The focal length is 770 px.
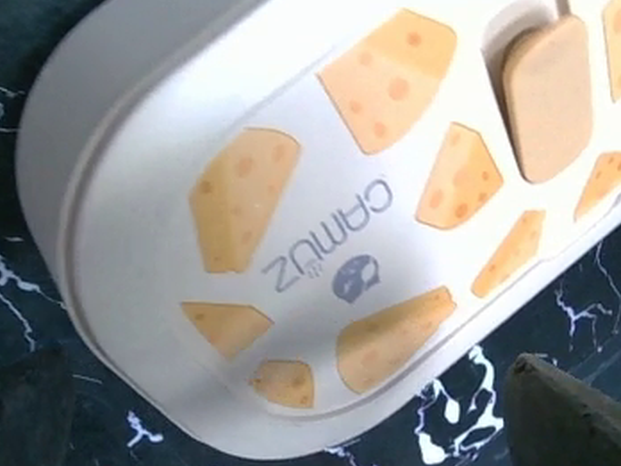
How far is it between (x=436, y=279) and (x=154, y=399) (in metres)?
0.064

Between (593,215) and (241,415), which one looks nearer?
(241,415)

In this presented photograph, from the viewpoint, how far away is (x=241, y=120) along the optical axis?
12.2cm

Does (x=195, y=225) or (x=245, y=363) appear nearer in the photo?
(x=195, y=225)

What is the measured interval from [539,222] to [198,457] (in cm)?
12.2

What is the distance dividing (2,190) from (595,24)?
0.402 feet

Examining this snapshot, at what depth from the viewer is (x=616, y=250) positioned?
0.966ft

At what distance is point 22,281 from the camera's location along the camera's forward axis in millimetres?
171

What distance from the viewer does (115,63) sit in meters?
0.125

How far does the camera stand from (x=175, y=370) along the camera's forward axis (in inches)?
5.50

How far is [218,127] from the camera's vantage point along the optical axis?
121 mm

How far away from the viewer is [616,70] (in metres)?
0.160

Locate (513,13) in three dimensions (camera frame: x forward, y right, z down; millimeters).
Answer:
(140, 36, -39)

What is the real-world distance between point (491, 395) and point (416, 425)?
0.037 meters

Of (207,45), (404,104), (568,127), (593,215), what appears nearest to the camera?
(207,45)

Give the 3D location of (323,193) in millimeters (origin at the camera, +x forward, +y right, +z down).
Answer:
(139, 2, -7)

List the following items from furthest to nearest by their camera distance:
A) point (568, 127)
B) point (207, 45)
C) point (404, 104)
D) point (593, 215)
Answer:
point (593, 215) > point (568, 127) > point (404, 104) > point (207, 45)

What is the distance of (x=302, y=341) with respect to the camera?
0.504ft

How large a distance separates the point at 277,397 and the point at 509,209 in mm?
63

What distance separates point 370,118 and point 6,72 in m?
0.071

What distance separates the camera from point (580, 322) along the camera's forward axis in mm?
308

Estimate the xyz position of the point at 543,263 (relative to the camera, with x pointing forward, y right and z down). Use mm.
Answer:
(181, 54, 7)

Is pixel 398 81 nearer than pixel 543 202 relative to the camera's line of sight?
Yes
